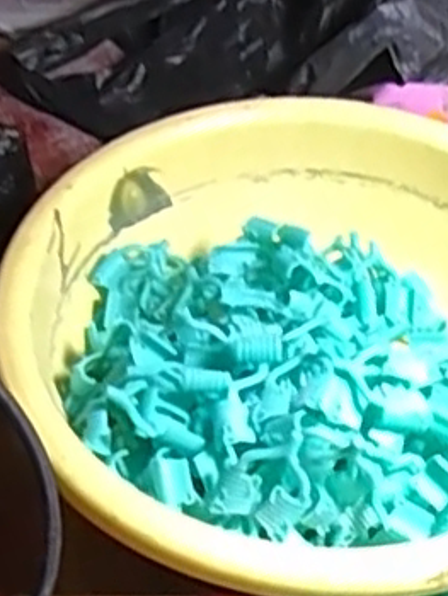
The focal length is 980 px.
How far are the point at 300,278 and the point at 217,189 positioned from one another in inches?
3.49

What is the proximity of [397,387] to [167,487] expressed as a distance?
8.3 centimetres

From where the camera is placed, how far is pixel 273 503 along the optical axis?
0.303 metres

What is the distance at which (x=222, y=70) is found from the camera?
1.760 ft

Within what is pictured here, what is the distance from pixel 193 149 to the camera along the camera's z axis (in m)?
0.427

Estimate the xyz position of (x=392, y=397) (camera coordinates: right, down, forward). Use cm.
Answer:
(5.6, 3.3, 32.0)

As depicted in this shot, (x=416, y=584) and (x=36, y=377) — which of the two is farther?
(x=36, y=377)

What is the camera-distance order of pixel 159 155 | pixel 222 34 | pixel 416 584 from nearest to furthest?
pixel 416 584 < pixel 159 155 < pixel 222 34

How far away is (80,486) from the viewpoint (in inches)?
11.75

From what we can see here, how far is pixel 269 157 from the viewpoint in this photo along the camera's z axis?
439 millimetres

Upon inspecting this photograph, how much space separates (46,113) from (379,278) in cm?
24.7

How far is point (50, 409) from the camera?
32.0 cm

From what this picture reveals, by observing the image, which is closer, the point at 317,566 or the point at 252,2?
the point at 317,566

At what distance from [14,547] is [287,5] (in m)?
0.333

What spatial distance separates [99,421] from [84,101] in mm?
283

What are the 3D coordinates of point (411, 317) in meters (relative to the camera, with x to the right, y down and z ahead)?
(0.077, 0.008, 0.401)

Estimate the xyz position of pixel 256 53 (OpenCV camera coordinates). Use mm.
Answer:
(18, -134, 538)

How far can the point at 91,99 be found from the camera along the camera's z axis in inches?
21.92

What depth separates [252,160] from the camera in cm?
43.9

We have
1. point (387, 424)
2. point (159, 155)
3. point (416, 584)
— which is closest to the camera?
point (416, 584)

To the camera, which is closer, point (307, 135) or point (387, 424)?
point (387, 424)

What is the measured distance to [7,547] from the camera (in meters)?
0.360

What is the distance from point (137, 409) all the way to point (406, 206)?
0.178 meters
